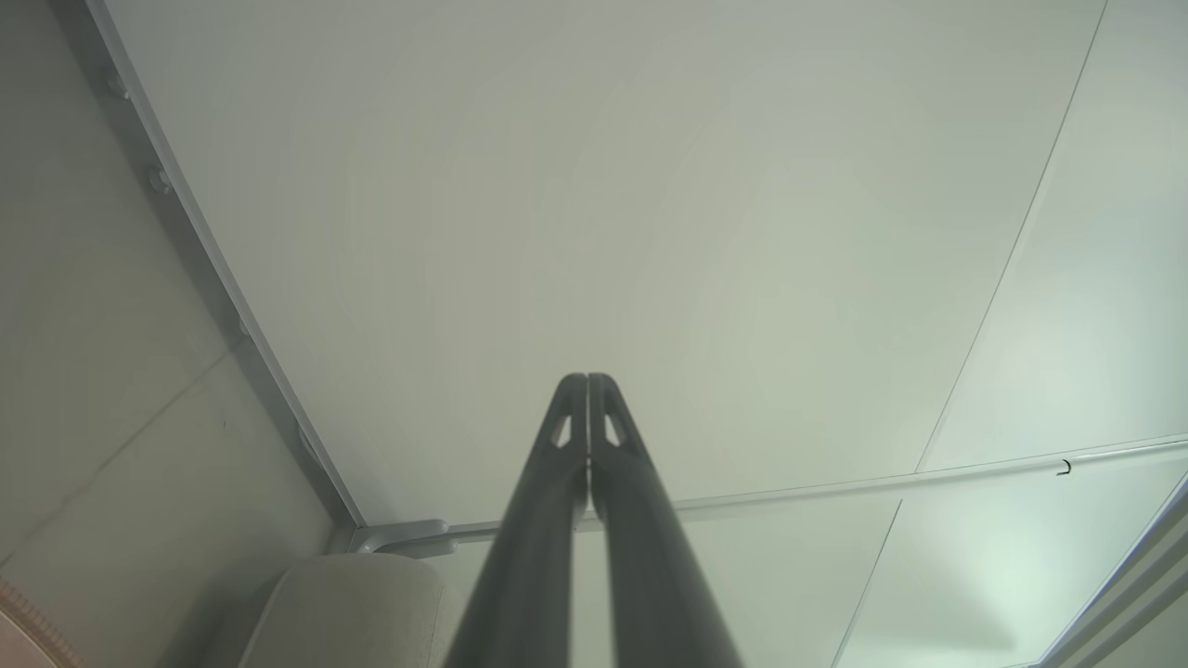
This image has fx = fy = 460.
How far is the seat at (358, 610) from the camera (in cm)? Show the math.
Real span ≈ 22.5 cm
Edges: (263, 610), (440, 610)
Span in the image = 440 − 263 = 177 px
Depth = focal length × real span ÷ span in the image = 460 × 22.5 ÷ 177 = 58.5 cm
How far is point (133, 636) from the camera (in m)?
0.495
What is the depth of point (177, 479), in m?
0.591
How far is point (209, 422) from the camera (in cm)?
65.7
